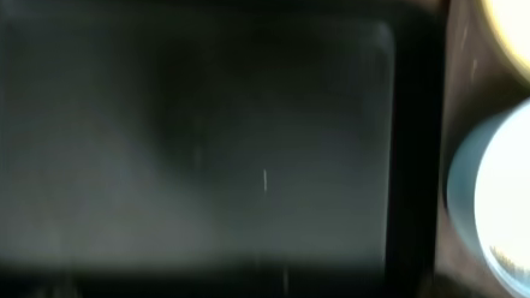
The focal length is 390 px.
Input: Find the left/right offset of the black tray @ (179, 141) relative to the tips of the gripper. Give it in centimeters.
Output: left 4.0
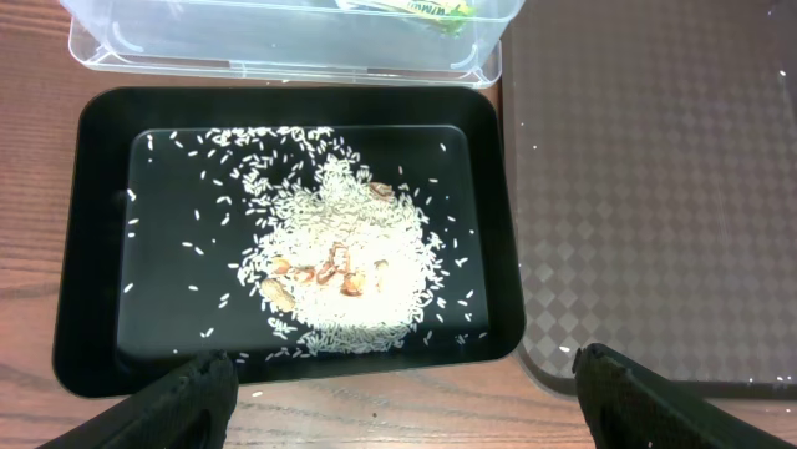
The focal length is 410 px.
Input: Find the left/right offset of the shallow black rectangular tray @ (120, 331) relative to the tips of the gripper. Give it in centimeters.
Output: left 18.2
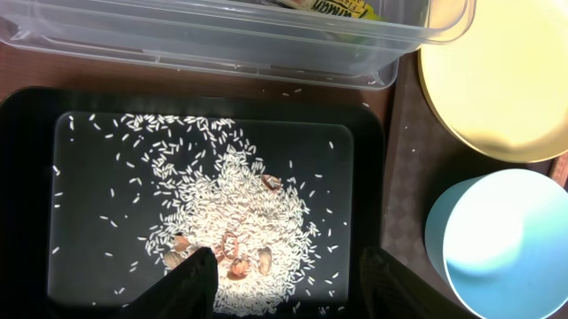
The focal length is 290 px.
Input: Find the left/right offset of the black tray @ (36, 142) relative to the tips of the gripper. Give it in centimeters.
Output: left 19.1
